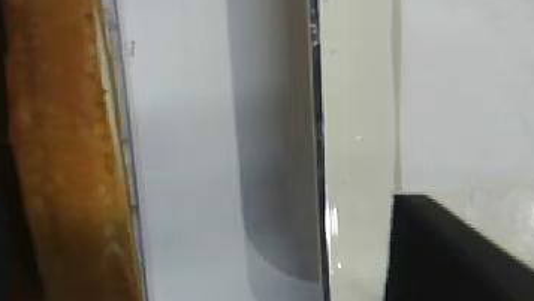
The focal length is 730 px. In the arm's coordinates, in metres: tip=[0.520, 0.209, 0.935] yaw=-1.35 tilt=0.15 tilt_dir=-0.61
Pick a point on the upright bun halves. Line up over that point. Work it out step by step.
Upright bun halves: at (69, 137)
Where the gripper would land: (155, 70)
Gap right in the image ≈ -0.022 m
Gap up in the image ≈ 0.016 m, ignoring height (the point only appears below the landing spot because of the viewpoint)
Image right, in the arm's axes = (cos(yaw), sin(yaw)) = (cos(-1.35), sin(-1.35)) = (0.219, -0.976)
Image up, in the arm's axes = (-sin(yaw), cos(yaw)) = (0.976, 0.219)
Move = gap right × image right + gap up × image up = -0.022 × (0.219, -0.976) + 0.016 × (0.976, 0.219) = (0.011, 0.025) m
Goal = tip + move = (0.520, 0.209) + (0.011, 0.025) = (0.531, 0.234) m
Distance to move = √(0.011² + 0.025²) = 0.027 m
Already lined up (within 0.02 m)? 0.027 ≥ 0.02, so no
